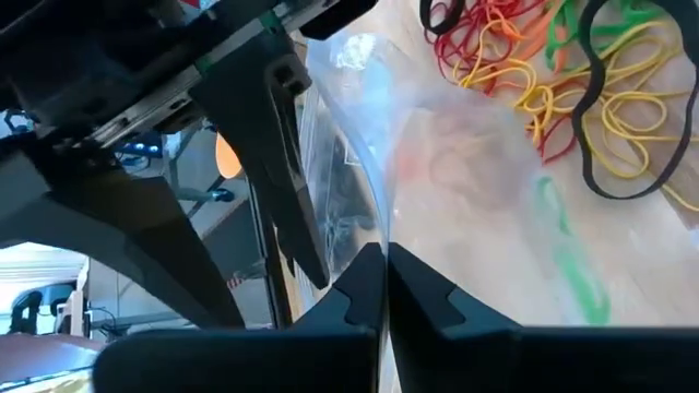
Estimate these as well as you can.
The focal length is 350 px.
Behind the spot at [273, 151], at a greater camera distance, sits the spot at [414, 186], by 23.9 cm.
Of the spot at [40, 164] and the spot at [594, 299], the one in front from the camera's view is the spot at [40, 164].
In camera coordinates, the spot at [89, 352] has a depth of 122.4 cm.
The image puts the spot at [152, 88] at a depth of 11.2 cm.
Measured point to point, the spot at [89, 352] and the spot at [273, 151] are 153.3 cm apart.
